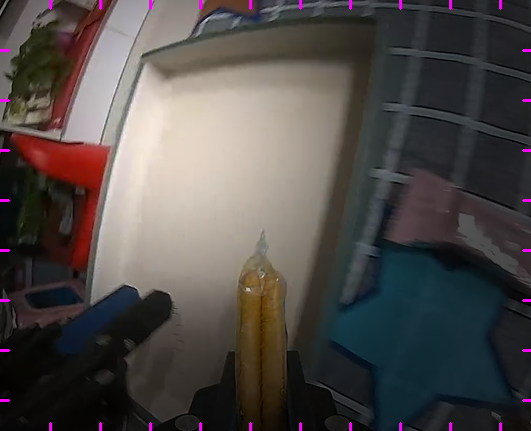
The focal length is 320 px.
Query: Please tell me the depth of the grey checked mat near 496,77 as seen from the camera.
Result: 13.7 cm
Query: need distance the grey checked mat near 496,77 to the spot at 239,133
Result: 17.3 cm
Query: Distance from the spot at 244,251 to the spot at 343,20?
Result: 15.9 cm
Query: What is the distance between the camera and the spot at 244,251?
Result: 20.6 cm
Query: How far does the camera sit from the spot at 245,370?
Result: 9.2 cm
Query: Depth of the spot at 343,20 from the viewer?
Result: 16.3 cm
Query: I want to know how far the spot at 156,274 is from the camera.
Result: 24.8 cm
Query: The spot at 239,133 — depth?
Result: 22.2 cm
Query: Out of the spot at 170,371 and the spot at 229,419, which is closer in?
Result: the spot at 229,419
